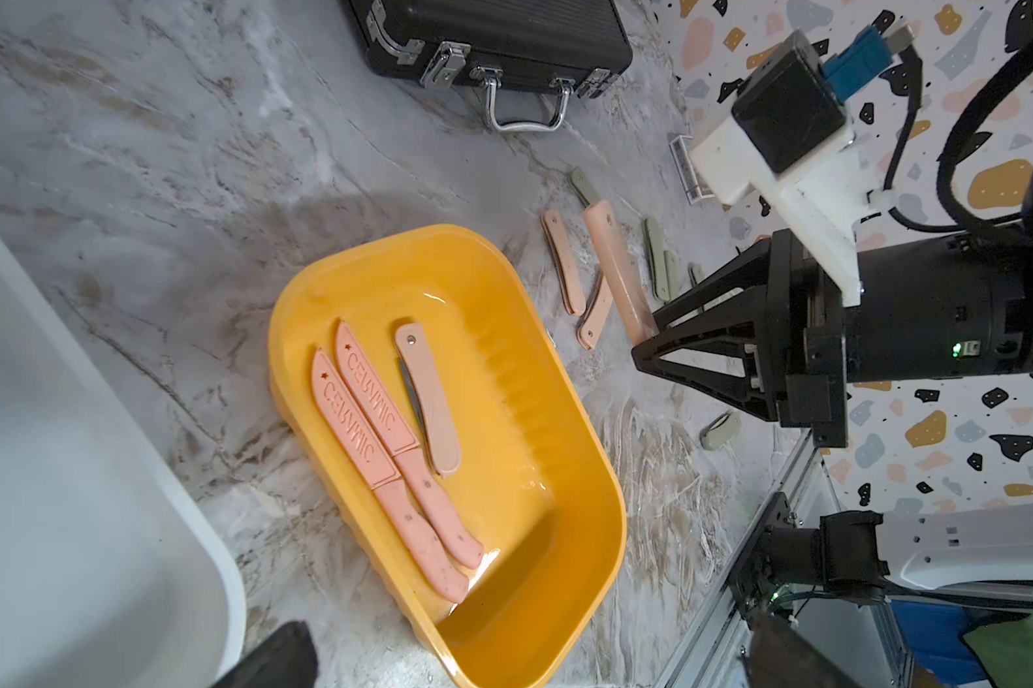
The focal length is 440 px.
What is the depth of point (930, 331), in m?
0.174
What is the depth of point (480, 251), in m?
0.282
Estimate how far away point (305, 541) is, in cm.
24.3
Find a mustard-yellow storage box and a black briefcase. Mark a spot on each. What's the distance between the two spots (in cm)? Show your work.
Mustard-yellow storage box: at (521, 525), depth ≈ 33.2 cm
Black briefcase: at (487, 31), depth ≈ 32.5 cm
Gap across the image ≈ 34.5 cm
Depth gap = 33.2 − 32.5 = 0.7 cm
Straight-line distance = √(gap across the image² + depth gap²) = √(34.5² + 0.7²) = 34.5 cm
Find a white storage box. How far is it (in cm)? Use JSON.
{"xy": [13, 458], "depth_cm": 18.0}
